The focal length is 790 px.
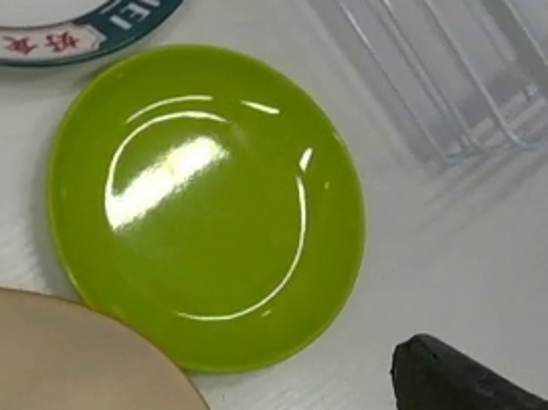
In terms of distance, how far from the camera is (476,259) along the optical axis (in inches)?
16.88

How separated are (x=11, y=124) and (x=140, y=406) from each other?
133 millimetres

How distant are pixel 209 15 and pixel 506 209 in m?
0.193

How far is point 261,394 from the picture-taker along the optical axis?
352mm

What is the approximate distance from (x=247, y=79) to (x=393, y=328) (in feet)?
0.460

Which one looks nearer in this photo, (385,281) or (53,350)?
(53,350)

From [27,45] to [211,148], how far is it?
94mm

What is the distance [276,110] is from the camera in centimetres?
38.5

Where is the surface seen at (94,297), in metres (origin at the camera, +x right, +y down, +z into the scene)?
(-0.074, 0.038, 0.318)

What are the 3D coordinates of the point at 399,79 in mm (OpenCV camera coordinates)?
(67, -67, 438)

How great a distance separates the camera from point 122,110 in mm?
352

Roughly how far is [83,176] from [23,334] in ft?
0.242

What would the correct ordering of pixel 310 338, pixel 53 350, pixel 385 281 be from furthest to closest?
pixel 385 281 → pixel 310 338 → pixel 53 350

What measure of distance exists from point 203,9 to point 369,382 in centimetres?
19.9

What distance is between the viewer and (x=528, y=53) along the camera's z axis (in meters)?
0.329

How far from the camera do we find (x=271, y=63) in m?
0.405

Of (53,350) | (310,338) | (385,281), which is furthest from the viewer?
(385,281)

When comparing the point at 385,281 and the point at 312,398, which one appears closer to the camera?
the point at 312,398

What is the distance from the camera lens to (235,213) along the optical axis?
1.201 feet

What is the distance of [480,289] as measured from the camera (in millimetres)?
424

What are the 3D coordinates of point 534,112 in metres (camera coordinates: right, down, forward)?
(0.151, -0.053, 0.478)

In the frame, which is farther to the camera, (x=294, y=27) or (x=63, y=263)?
(x=294, y=27)

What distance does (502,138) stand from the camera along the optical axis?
46.0 centimetres
